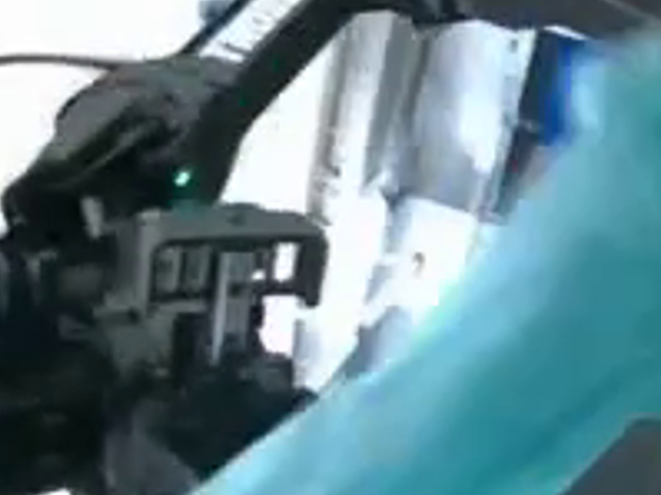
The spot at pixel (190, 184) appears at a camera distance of 49.5 centimeters.
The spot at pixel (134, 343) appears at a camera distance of 39.9 centimeters.
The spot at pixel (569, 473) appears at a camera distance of 13.8 centimeters.
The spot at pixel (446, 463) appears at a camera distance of 14.6 centimeters.
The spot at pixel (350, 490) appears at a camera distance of 15.5 centimeters.
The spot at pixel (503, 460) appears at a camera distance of 14.2 centimeters.
